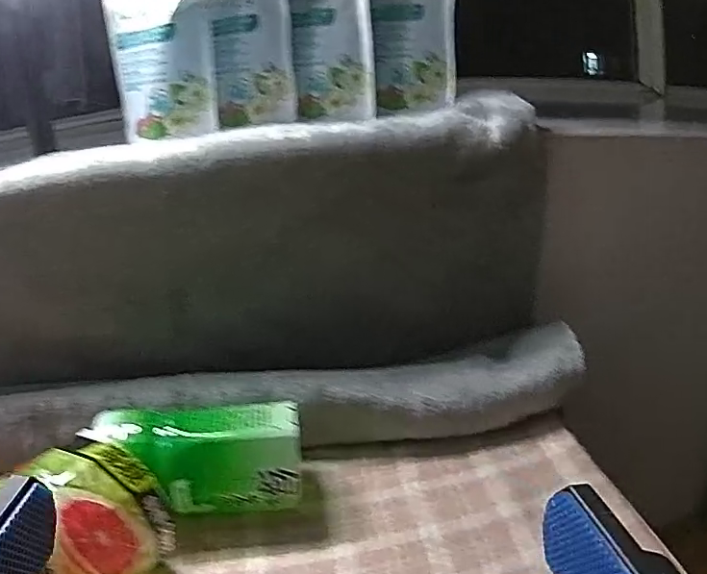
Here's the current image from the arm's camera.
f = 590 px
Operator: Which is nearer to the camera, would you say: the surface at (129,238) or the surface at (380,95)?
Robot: The surface at (129,238)
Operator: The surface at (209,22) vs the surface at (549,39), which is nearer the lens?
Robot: The surface at (209,22)
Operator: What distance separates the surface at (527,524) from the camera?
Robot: ~29.8 cm
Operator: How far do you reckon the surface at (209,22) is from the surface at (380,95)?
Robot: ~15.7 cm
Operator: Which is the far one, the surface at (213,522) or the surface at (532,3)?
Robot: The surface at (532,3)
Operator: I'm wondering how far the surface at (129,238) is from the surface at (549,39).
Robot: ~110.0 cm
